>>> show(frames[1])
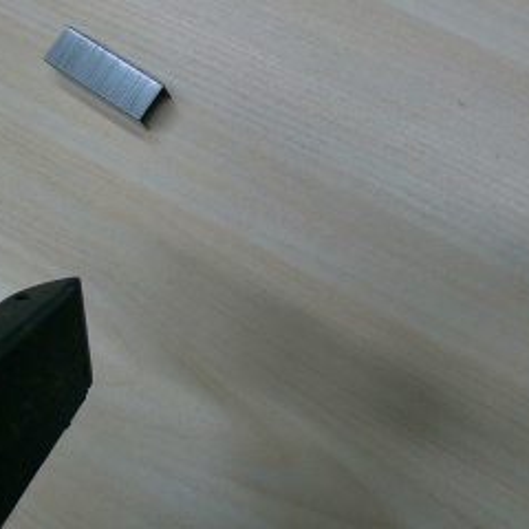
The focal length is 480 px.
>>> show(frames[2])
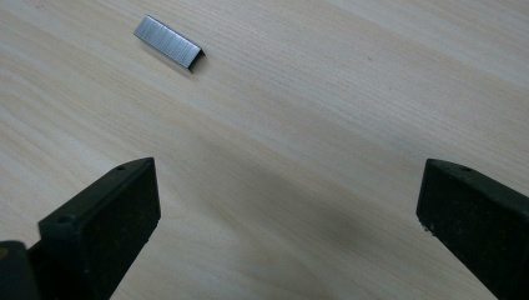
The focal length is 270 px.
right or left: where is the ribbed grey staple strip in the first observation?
left
